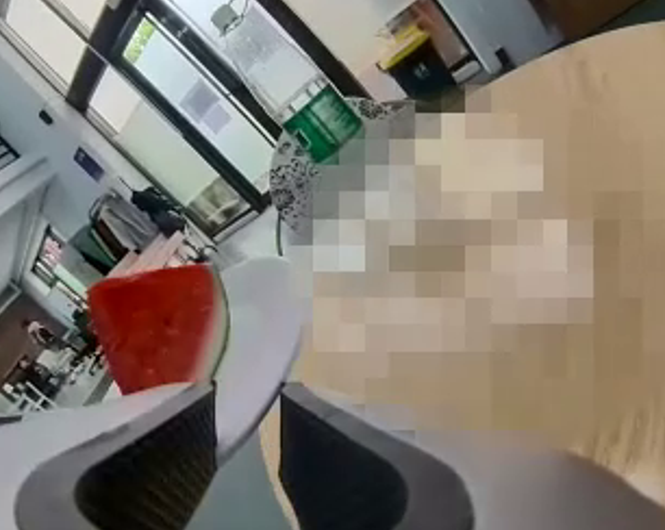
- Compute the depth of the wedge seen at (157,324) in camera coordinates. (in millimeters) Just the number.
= 134
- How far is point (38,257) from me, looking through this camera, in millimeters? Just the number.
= 4282
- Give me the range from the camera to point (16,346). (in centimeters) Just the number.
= 421.2
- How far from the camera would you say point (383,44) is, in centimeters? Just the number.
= 231.7
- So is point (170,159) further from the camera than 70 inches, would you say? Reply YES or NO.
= YES
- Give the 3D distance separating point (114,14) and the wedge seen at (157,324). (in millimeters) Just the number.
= 3548
